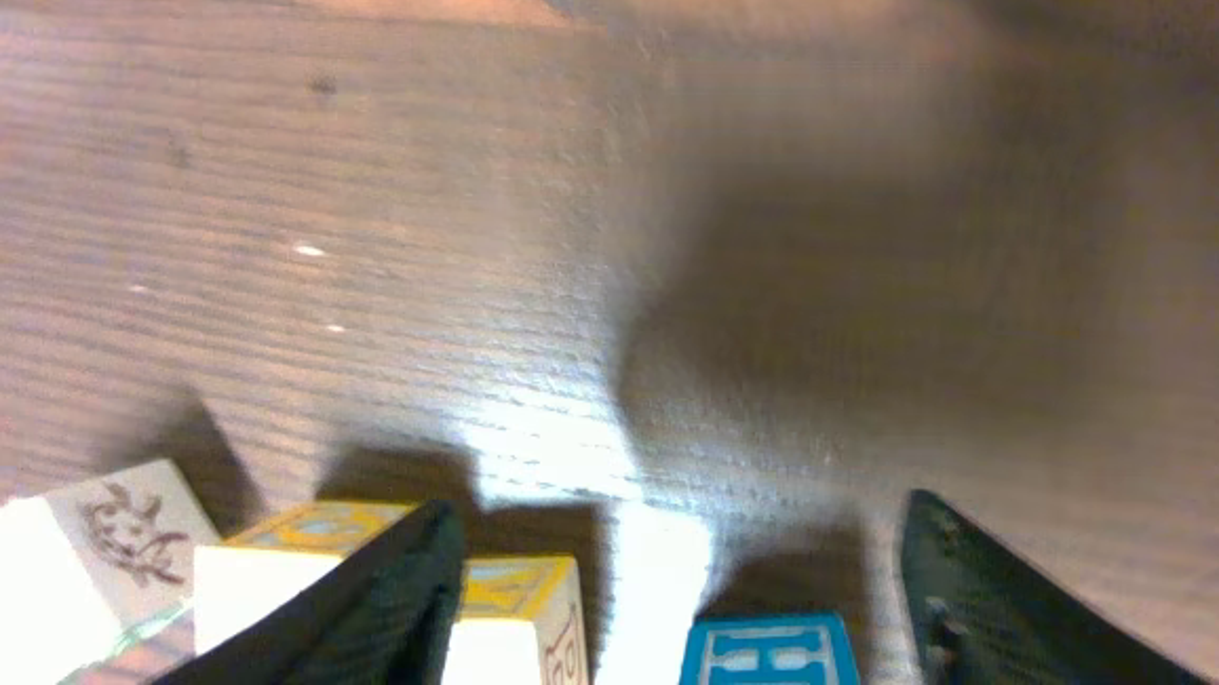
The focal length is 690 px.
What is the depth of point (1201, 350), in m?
0.12
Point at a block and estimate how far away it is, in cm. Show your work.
Pixel: (756, 650)
Edge pixels: (686, 649), (850, 649)
Size in pixels = 850 − 686 = 164 px
Real size ≈ 3.0 cm
Depth = focal length × real size / size in pixels = 690 × 3.0 / 164 = 12.6 cm
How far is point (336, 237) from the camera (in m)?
0.15
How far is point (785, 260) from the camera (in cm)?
13.3
